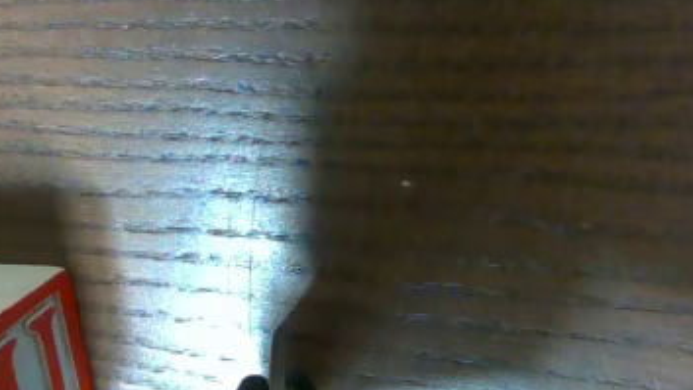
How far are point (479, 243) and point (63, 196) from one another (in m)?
0.063

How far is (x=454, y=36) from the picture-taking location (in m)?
0.080

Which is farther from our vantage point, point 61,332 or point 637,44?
point 61,332

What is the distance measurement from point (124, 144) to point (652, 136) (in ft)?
0.228

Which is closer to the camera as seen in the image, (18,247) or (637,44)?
(637,44)

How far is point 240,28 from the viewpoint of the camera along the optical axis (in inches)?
3.29

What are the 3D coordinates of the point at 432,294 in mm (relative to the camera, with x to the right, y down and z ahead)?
(12, 14, 91)

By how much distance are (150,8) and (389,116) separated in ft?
0.117

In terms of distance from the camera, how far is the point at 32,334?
0.298 ft

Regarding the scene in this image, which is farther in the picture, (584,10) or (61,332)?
(61,332)

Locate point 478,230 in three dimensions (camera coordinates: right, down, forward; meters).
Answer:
(0.017, 0.005, 0.087)

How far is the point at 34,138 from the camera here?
0.306 ft

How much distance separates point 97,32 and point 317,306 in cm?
5.1

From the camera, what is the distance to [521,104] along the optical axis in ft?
0.266

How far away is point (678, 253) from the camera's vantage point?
84mm

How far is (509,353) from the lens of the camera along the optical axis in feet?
0.300

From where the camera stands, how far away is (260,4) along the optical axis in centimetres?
8.2

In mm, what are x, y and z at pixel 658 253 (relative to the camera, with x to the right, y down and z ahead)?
(38, 7, 84)

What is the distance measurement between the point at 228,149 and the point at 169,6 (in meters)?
0.021

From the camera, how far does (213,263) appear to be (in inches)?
3.73

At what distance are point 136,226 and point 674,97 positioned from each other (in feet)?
0.241
